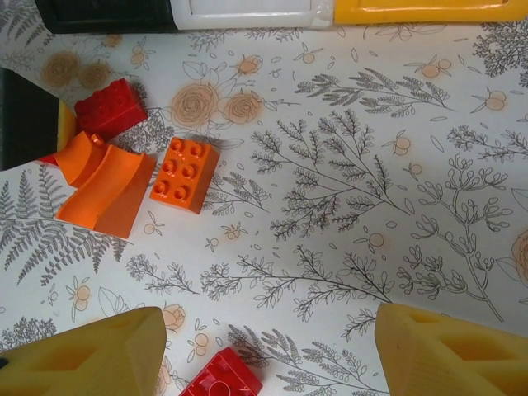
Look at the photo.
Query: How far does the red lego sit from the gripper fingertips? Tell me briefly.
Result: The fingertips are 11.4 cm from the red lego.
Query: How far does the red brick at column 112, row 106 sit from the gripper fingertips? Tell me briefly.
Result: The fingertips are 22.5 cm from the red brick at column 112, row 106.
Query: How far does the orange studded brick at column 185, row 173 sit from the gripper fingertips? Tell me briefly.
Result: The fingertips are 15.0 cm from the orange studded brick at column 185, row 173.
